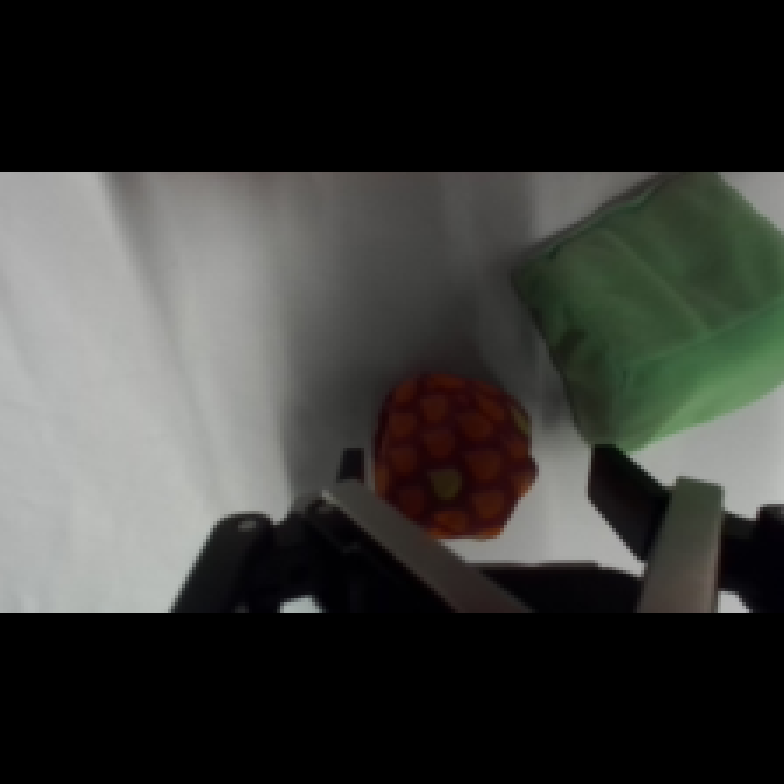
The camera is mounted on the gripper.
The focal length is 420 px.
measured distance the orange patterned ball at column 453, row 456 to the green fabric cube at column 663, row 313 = 0.09 m
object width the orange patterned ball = 0.05 m
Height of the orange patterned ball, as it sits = 0.06 m
